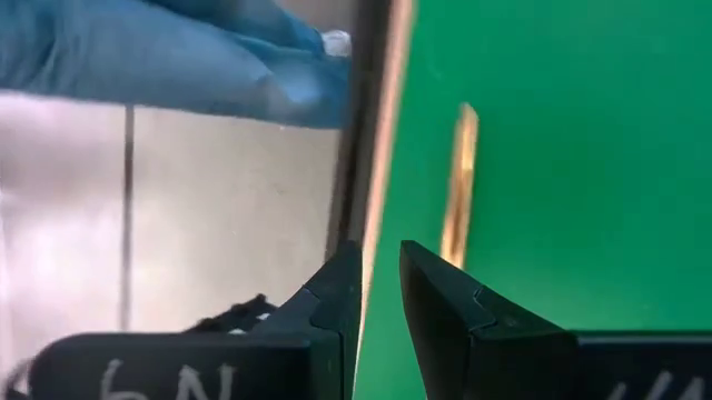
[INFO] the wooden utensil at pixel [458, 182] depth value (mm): 142
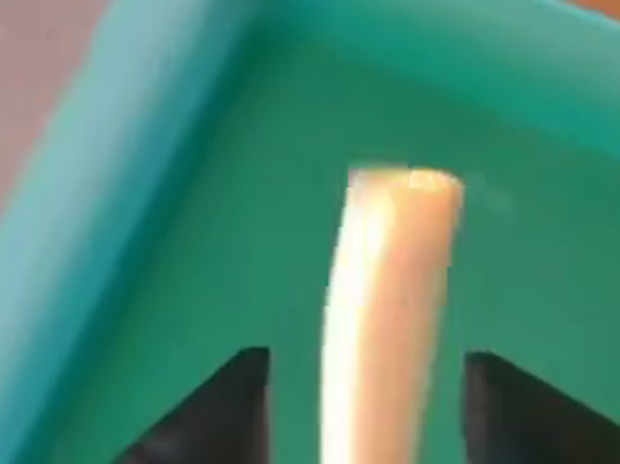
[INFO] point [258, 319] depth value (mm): 224
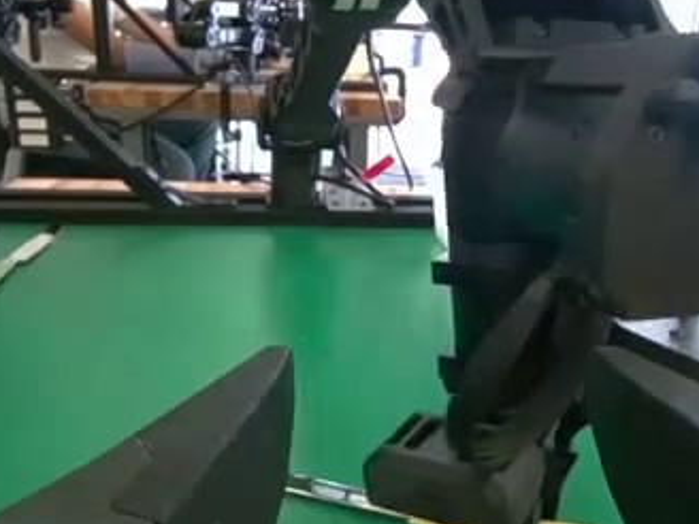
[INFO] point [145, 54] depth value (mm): 1936
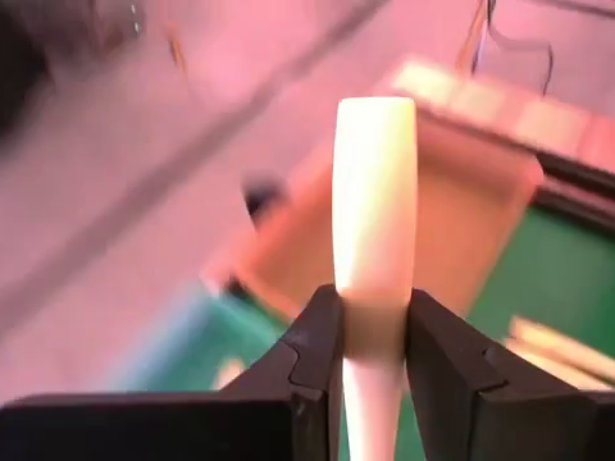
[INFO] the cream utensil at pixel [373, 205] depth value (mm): 87
